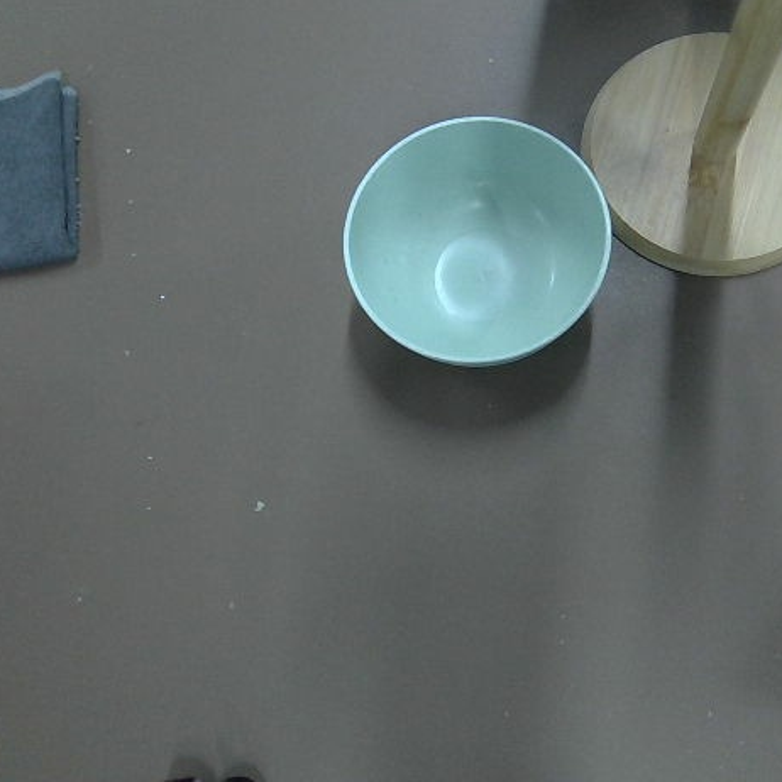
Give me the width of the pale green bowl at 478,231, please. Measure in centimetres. In reality, the pale green bowl at 478,231 is 13 centimetres wide.
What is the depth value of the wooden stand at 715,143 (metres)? In this image, the depth of the wooden stand at 715,143 is roughly 0.42 metres.
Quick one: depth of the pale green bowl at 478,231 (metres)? Seen from the camera, the pale green bowl at 478,231 lies at a depth of 0.44 metres.
